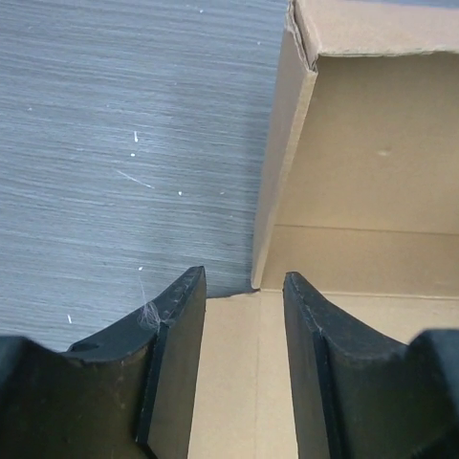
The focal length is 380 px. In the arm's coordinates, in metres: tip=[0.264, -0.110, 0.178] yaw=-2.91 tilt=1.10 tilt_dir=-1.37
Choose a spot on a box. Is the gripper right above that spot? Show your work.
Box: pixel (405, 185)
Spot straight below the gripper: (231, 295)
Offset right in the image ≈ 0.126 m
Offset up in the image ≈ 0.078 m
Image right, in the arm's axes = (cos(yaw), sin(yaw)) = (cos(-2.91), sin(-2.91)) = (-0.973, -0.230)
Image up, in the arm's axes = (-sin(yaw), cos(yaw)) = (0.230, -0.973)
Move = offset right · image right + offset up · image up = 0.126 · (-0.973, -0.230) + 0.078 · (0.230, -0.973) = (-0.105, -0.105) m
Target = tip + move = (0.264, -0.110) + (-0.105, -0.105) = (0.159, -0.215) m
Length of the move = √((-0.105)² + (-0.105)²) = 0.148 m
Lined up (within 0.02 m)? 0.148 ≥ 0.02, so no
